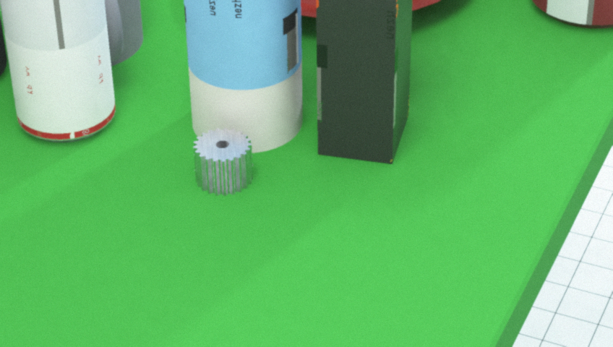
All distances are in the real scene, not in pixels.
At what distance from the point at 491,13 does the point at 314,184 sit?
0.658ft

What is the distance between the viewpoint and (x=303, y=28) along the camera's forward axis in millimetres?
926

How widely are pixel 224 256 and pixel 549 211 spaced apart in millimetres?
165

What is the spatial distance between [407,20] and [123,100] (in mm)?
172

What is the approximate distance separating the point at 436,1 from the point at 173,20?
6.23 inches

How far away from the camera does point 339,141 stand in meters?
0.814

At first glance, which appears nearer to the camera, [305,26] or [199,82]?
[199,82]

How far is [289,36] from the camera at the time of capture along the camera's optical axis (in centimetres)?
79.6

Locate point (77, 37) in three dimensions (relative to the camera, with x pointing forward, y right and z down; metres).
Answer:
(0.796, -0.117, -0.070)

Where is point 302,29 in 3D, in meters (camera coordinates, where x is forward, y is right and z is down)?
(0.926, -0.002, -0.086)

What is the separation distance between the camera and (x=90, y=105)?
0.823 meters

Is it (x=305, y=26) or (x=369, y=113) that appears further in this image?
(x=305, y=26)

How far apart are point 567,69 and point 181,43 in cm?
22.4

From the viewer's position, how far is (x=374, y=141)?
2.652ft

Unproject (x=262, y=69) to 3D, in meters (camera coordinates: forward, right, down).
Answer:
(0.796, -0.023, -0.053)

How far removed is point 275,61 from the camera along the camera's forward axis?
0.797 meters

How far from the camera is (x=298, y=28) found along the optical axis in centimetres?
80.5

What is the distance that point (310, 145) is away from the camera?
830 millimetres

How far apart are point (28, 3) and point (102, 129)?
8.9 centimetres

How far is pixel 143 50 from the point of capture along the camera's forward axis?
90.9 cm
